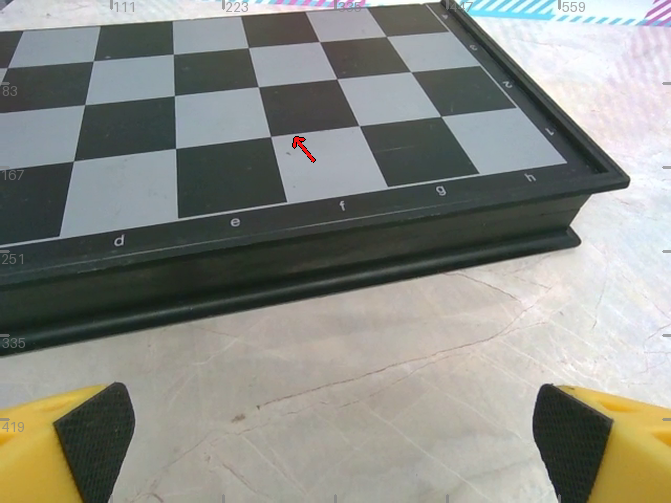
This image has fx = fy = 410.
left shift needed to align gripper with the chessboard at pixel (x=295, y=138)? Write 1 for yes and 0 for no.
1
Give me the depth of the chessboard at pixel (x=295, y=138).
About 17.8 cm.
